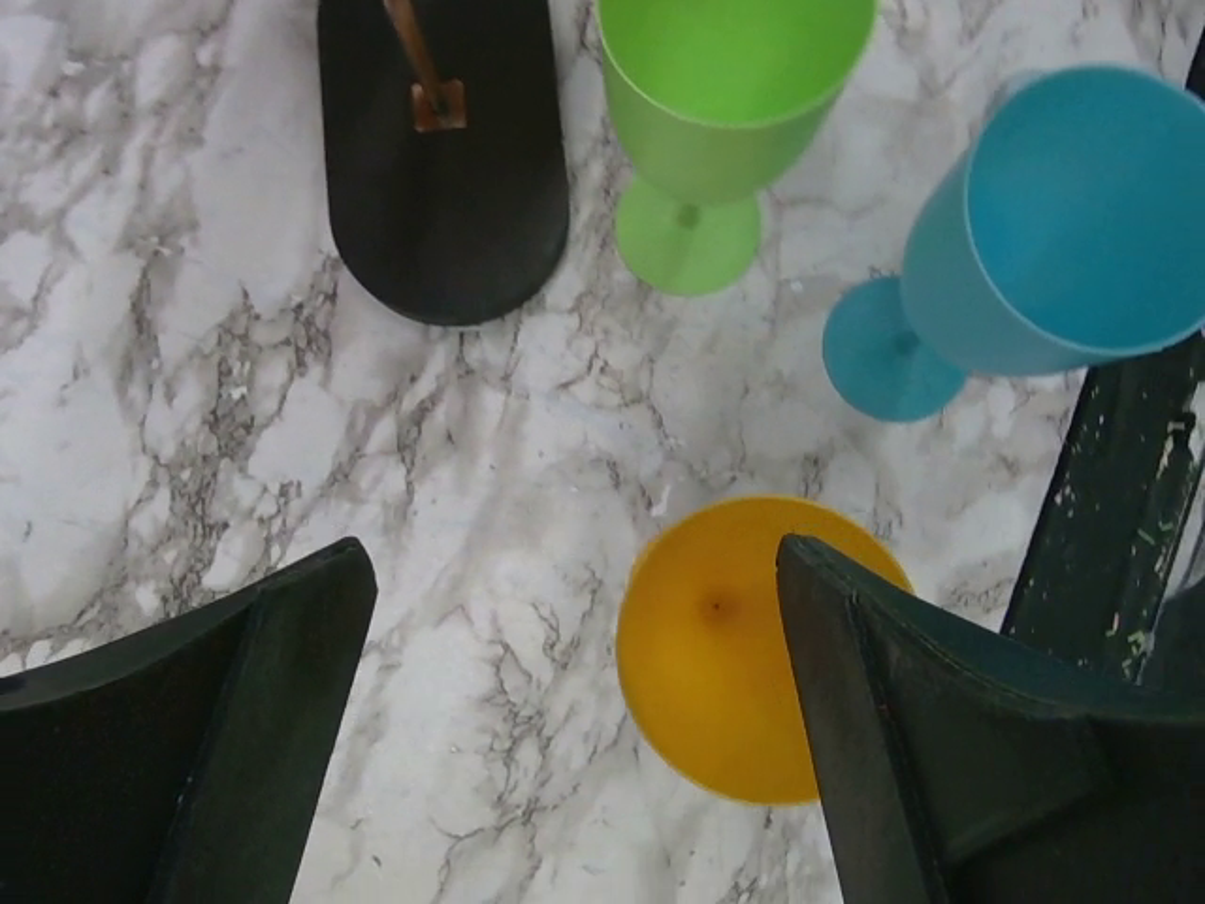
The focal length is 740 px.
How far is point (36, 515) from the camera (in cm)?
37.3
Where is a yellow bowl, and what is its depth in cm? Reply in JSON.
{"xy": [742, 724], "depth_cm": 22.5}
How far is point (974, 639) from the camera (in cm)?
9.1
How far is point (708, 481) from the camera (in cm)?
36.7
